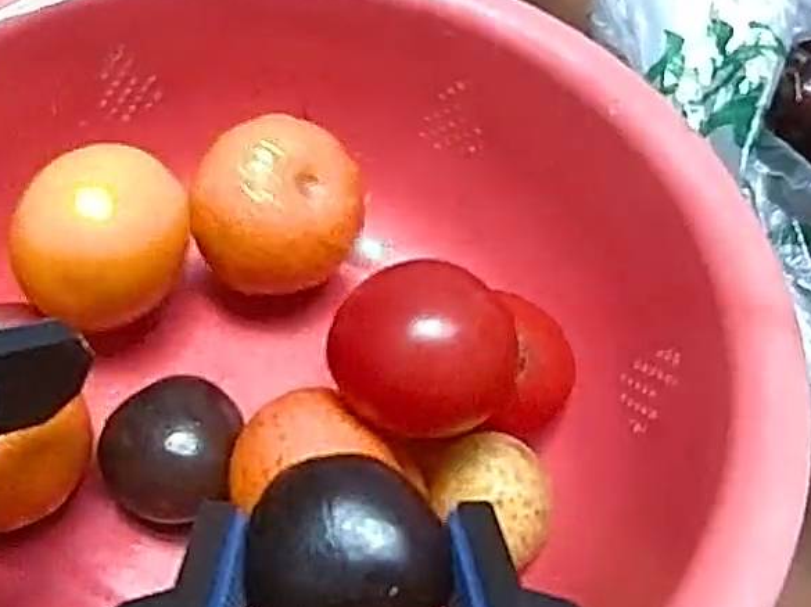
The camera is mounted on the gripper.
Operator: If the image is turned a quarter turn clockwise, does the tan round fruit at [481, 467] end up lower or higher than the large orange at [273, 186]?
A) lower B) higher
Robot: A)
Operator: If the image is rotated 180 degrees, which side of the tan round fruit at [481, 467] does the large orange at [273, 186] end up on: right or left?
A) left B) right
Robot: B)
